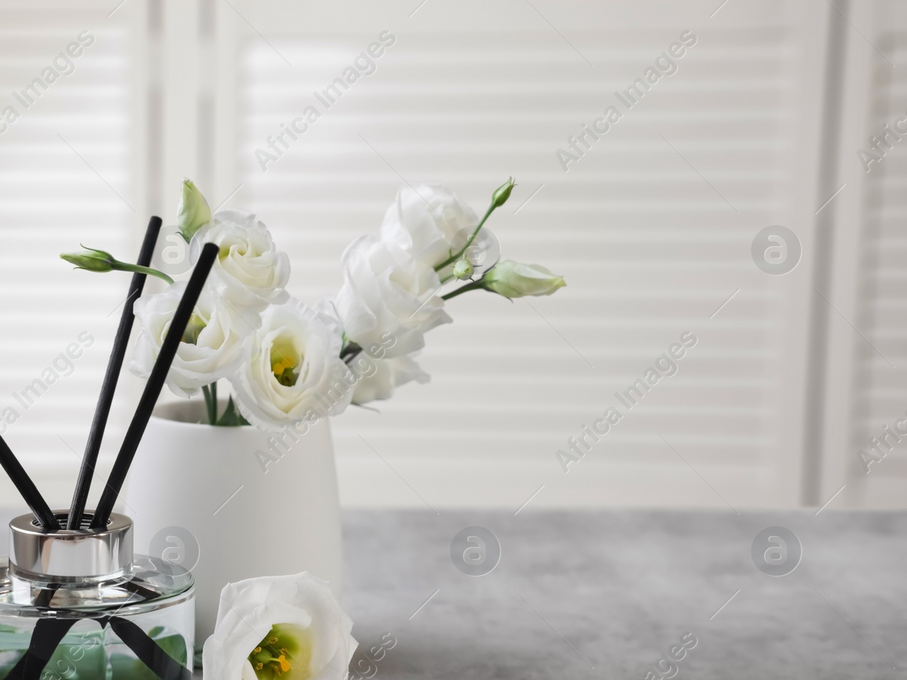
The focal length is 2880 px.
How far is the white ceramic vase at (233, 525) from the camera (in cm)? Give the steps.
Edge pixels: (200, 399), (200, 648)
Physical size: about 8.5 cm
Size in the image = 648 - 399 = 249 px
Distance = focal length * physical size / size in the image = 2880 * 8.5 / 249 = 98.3 cm
